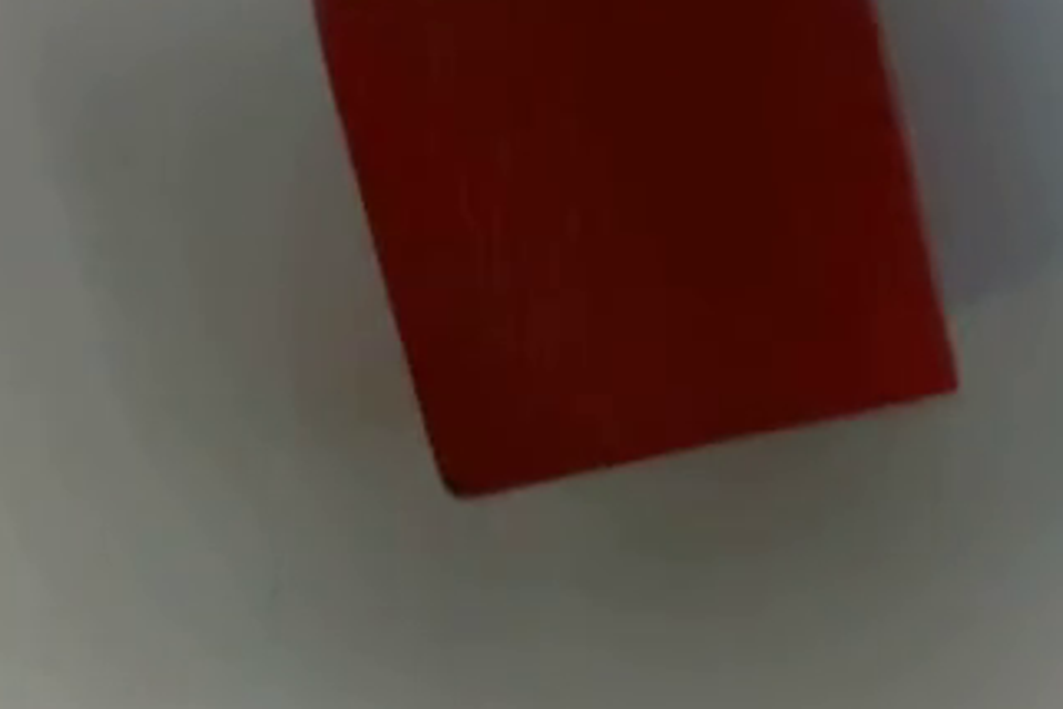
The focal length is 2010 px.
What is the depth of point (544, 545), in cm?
24.1
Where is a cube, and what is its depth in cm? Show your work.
Position in the image: (634, 157)
Edges: (373, 241), (896, 110)
Size in pixels = √((896 − 373)² + (241 − 110)²) = 539 px
Real size ≈ 4.8 cm
Distance from the camera = focal length × real size ÷ size in pixels = 2010 × 4.8 ÷ 539 = 17.9 cm
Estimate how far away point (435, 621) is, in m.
0.246
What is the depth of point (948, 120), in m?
0.223
